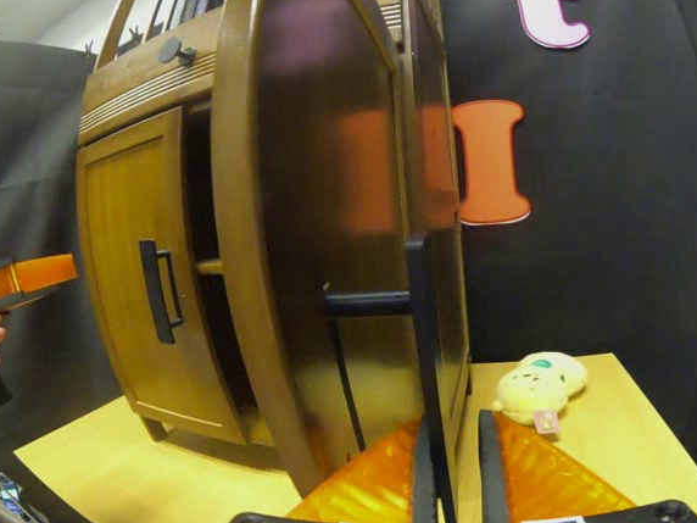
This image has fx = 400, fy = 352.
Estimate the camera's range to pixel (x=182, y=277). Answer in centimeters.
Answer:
48.8 centimeters
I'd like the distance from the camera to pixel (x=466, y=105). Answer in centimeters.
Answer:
80.4 centimeters
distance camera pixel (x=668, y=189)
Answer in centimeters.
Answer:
64.8 centimeters
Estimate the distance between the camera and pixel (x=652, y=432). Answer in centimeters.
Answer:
41.9 centimeters
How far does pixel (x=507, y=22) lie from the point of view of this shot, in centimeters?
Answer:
71.9 centimeters
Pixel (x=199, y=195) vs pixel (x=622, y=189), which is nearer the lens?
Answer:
Pixel (x=199, y=195)
